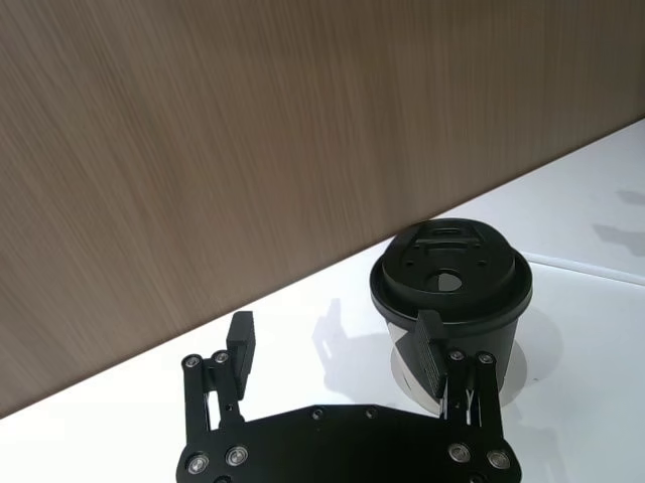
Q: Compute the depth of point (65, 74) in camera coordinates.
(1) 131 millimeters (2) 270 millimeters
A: (2)
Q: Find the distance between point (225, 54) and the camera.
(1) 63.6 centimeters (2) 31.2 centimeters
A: (2)
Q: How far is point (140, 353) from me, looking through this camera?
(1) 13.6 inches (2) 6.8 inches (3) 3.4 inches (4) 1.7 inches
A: (1)
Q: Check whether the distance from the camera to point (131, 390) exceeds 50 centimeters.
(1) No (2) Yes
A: (1)
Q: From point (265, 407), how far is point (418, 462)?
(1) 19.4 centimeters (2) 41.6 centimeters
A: (1)
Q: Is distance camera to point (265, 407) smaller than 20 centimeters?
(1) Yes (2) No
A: (2)
